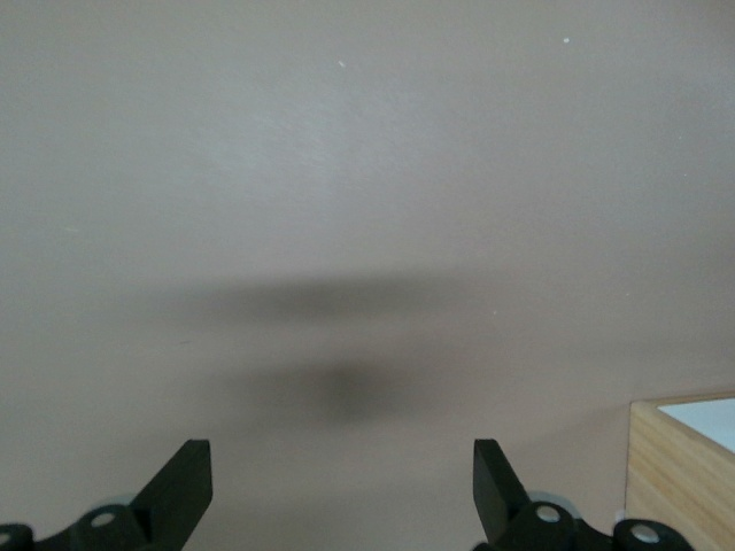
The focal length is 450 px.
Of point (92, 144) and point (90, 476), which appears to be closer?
point (92, 144)

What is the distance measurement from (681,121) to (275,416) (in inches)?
15.45

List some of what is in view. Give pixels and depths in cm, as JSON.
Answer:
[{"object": "cabinet", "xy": [689, 464], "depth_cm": 33.1}]

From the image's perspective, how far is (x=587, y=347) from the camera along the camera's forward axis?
1.205ft

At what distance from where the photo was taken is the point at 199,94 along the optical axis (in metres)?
0.302

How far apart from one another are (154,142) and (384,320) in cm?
20.6

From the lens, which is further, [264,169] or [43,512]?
[43,512]

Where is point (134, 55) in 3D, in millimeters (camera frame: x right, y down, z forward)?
(-157, -150, 294)

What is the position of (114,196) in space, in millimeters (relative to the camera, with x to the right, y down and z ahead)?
(-178, -58, 306)

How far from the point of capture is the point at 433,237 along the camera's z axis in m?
0.337

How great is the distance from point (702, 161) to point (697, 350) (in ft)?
0.522

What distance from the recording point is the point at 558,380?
0.369m

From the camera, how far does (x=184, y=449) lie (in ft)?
0.459

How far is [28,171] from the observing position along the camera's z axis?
0.297m

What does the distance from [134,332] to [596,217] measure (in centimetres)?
36.2

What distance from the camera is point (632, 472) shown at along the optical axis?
0.389 m

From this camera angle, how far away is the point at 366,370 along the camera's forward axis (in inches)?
13.69
